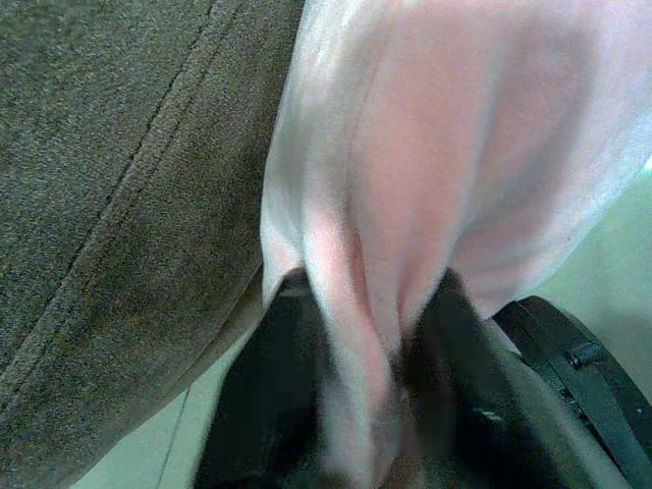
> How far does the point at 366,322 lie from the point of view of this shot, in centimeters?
7.1 centimeters.
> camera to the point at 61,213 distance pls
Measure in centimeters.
10.6 centimeters.
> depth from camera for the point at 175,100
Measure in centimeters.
11.8 centimeters.
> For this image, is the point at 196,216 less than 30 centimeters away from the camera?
Yes.
